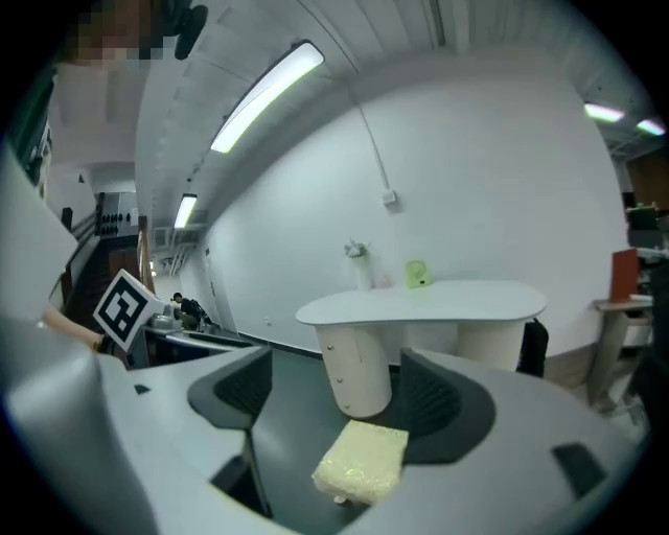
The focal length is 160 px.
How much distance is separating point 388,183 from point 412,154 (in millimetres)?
250

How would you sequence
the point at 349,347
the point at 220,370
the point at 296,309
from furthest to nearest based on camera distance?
the point at 296,309, the point at 349,347, the point at 220,370

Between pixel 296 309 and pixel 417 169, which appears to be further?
pixel 296 309

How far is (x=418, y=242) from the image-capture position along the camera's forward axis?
0.91 m

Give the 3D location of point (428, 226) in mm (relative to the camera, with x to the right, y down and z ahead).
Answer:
(563, -250, 861)

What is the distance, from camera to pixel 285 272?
5.321ft

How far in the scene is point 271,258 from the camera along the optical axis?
1.73m

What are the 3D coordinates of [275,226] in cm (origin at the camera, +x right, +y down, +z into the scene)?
(-64.4, -44.5, 161.3)

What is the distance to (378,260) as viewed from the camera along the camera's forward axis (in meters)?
1.06

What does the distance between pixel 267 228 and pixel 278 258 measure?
1.285 ft

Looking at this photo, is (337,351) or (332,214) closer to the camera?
(337,351)

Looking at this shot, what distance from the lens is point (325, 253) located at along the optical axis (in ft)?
4.28

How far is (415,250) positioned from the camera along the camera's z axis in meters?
0.92

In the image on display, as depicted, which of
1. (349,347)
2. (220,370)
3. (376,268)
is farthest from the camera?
(376,268)

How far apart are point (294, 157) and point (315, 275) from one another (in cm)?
117.4

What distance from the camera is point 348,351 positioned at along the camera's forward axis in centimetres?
73.6

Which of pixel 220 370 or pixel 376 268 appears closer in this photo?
pixel 220 370

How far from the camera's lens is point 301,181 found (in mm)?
1330

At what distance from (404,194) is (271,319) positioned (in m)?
2.02

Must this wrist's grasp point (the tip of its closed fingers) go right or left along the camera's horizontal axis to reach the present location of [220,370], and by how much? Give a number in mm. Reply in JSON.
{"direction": "left", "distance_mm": 42}

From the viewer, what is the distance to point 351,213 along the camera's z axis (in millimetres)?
1117

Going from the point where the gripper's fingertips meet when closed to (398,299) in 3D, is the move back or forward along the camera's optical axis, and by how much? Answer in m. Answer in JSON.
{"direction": "forward", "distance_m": 0.651}

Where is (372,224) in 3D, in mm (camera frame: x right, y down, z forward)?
(257, -297, 1045)

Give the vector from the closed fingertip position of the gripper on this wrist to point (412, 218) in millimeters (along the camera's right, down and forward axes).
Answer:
(487, -355, 795)

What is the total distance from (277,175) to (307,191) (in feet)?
1.72

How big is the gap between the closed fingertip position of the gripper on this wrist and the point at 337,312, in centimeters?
69.3

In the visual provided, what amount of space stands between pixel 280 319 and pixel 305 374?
73.9 centimetres
